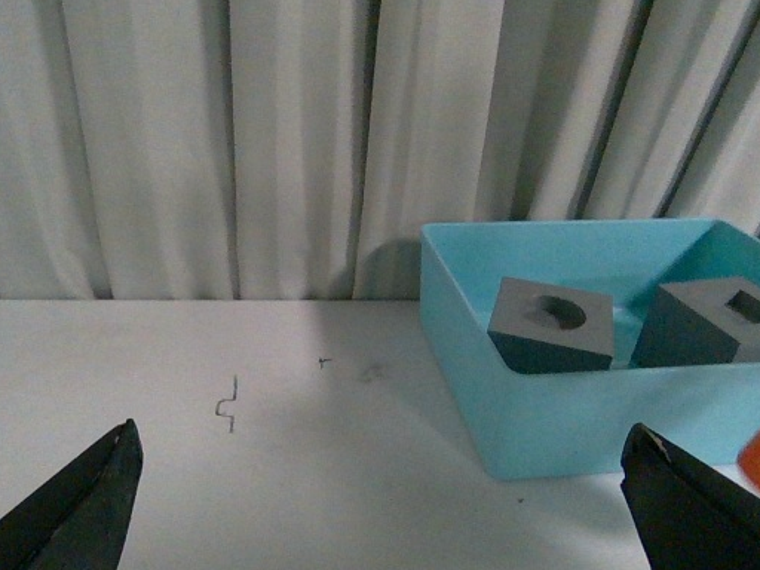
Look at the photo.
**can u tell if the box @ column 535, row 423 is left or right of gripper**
Right

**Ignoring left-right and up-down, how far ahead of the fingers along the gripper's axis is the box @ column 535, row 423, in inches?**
About 8.8 in

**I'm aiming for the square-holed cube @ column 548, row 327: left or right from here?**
Right

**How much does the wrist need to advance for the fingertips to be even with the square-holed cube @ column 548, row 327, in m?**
About 0.321 m

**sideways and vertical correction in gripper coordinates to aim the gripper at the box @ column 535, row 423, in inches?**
Right 5.4 in; down 7.7 in

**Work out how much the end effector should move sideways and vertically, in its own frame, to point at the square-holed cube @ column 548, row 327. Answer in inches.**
Right 7.0 in; down 7.1 in

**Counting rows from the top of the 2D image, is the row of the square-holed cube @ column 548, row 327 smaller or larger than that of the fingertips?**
Smaller

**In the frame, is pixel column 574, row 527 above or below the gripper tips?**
Below

